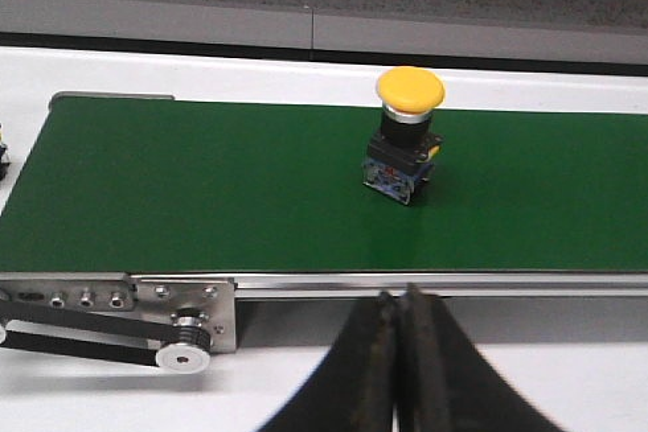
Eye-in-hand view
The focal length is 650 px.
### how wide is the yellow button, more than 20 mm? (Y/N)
Y.

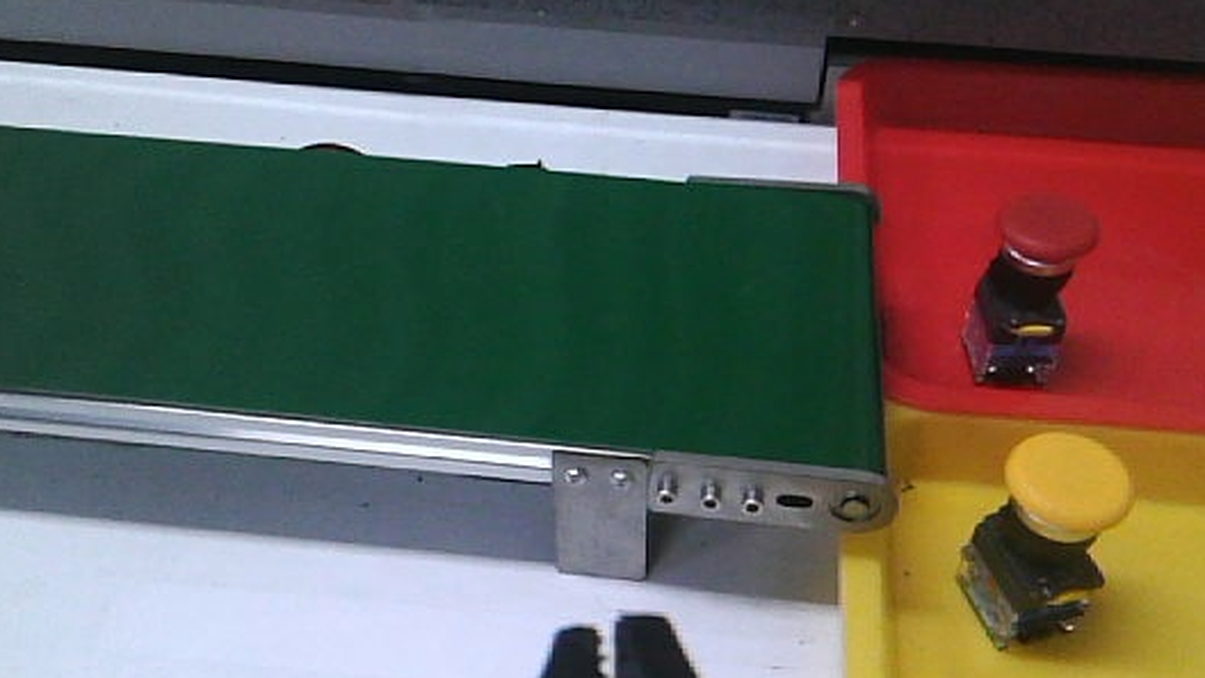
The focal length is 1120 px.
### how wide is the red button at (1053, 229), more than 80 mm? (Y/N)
N.

